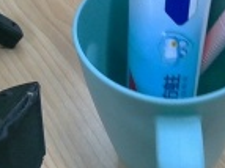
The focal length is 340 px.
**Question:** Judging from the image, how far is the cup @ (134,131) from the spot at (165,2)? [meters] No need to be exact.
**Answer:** 0.06m

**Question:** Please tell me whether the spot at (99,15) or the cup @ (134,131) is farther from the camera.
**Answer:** the spot at (99,15)

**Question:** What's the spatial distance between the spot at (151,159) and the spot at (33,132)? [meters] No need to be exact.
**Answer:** 0.09m

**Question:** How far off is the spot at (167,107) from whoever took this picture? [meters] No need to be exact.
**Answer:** 0.12m

